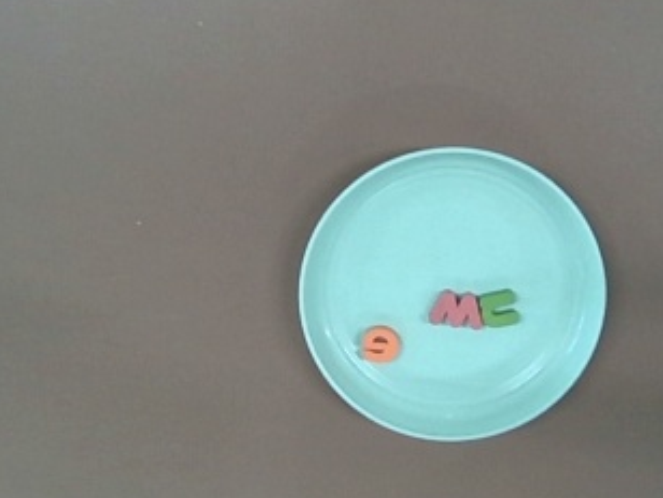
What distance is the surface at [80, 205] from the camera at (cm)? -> Along the camera's viewing axis, the surface at [80, 205] is 57.7 cm out.
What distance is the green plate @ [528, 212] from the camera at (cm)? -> Along the camera's viewing axis, the green plate @ [528, 212] is 53.5 cm out.
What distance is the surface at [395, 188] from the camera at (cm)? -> Along the camera's viewing axis, the surface at [395, 188] is 54.2 cm out.
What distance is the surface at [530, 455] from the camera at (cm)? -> Along the camera's viewing axis, the surface at [530, 455] is 58.4 cm out.
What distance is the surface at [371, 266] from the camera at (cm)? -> Along the camera's viewing axis, the surface at [371, 266] is 55.8 cm out.
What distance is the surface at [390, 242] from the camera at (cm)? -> Along the camera's viewing axis, the surface at [390, 242] is 55.3 cm out.
